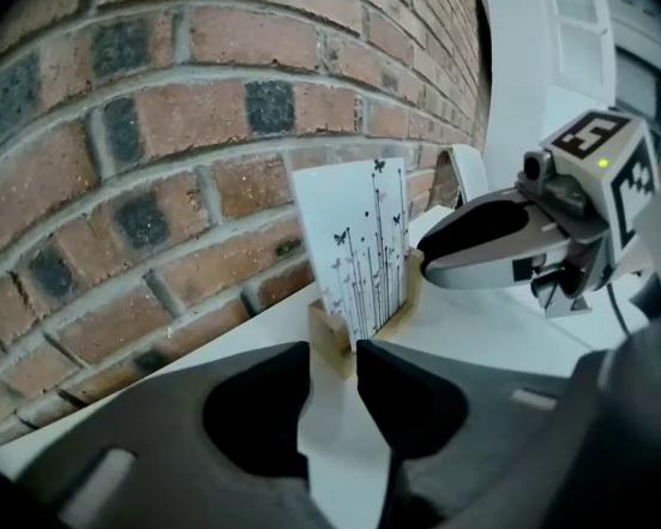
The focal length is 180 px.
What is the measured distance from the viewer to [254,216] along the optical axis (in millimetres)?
148

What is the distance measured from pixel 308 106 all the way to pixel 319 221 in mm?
130

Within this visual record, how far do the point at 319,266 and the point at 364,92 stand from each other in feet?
0.694

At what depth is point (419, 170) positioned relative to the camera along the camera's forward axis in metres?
0.330

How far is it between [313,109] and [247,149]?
0.240 ft

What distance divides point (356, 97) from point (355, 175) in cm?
15.2

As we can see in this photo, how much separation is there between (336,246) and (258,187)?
0.312 feet

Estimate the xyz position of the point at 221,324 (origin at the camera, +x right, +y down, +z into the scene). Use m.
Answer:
(-0.113, 0.063, 0.169)

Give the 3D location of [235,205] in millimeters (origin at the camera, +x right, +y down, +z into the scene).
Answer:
(-76, -47, 132)

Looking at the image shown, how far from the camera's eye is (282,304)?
0.182 metres

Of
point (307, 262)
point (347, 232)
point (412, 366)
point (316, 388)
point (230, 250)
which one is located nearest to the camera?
point (412, 366)

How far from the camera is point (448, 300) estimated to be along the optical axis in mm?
180

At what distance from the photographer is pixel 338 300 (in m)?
0.104

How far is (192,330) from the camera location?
0.483ft

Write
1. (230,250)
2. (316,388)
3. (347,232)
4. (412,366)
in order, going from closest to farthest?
(412,366) → (347,232) → (316,388) → (230,250)

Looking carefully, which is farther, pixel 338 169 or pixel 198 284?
pixel 198 284

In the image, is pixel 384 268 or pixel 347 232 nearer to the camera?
pixel 347 232

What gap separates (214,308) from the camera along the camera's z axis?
0.513 feet

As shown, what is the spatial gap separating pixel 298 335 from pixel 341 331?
2.58 inches

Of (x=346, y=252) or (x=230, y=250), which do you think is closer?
(x=346, y=252)

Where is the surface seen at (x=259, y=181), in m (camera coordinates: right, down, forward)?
(-0.059, -0.068, 0.136)

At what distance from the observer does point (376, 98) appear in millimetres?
171

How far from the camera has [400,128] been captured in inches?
8.95
